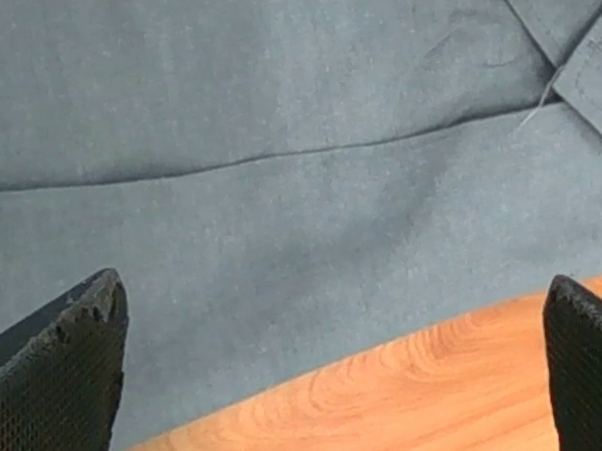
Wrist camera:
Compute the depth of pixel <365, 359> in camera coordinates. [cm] 33.5
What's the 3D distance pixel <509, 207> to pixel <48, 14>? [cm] 18.0
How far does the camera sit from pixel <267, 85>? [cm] 30.7
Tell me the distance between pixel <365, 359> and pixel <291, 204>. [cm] 6.6
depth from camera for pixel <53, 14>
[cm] 27.7
